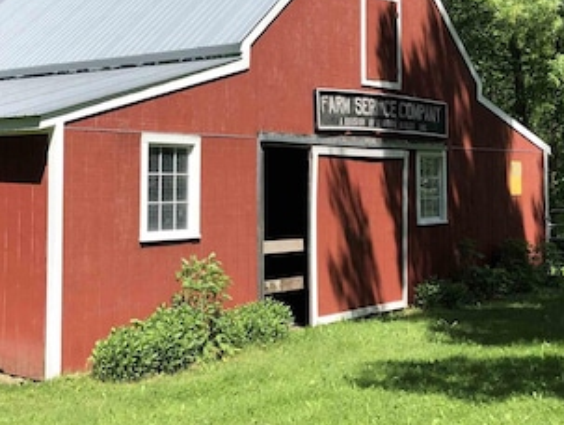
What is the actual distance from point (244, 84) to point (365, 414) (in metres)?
5.77

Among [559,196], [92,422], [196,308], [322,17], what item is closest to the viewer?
[92,422]

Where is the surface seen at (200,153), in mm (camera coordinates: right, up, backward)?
(-1074, 767, -11448)

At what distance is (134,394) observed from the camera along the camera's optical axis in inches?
350

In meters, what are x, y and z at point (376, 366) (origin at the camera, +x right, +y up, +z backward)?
(1.05, -1.72, -10.25)

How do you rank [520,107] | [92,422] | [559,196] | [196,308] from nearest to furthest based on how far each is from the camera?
[92,422], [196,308], [520,107], [559,196]

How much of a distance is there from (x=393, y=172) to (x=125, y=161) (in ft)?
21.0

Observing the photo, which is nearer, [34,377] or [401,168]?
[34,377]

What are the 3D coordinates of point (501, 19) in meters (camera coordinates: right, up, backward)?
(5.74, 5.09, -23.58)

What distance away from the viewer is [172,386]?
30.4 feet

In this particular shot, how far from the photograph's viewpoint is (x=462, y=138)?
58.3ft

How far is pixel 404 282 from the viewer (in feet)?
52.1

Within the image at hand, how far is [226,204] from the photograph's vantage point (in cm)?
1198

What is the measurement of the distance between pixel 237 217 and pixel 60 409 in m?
4.59

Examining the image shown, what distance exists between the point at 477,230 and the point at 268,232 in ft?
14.2

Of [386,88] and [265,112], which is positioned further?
[386,88]

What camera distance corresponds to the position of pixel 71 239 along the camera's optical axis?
970 cm

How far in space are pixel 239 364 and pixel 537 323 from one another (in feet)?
17.3

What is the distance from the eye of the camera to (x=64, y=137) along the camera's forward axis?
9.52 m

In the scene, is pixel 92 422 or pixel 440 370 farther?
pixel 440 370

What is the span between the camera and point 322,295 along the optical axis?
545 inches

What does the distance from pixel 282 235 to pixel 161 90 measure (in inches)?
265

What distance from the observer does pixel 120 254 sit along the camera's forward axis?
10308 mm
